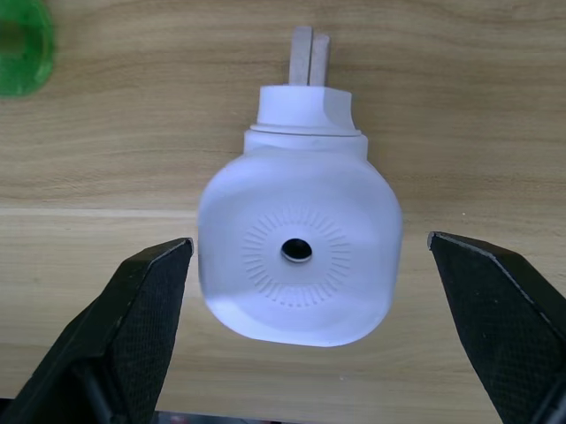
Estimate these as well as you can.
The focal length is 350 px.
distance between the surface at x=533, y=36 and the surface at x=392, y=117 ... 47 mm.
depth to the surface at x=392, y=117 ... 113 mm.
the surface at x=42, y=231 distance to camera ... 139 mm.
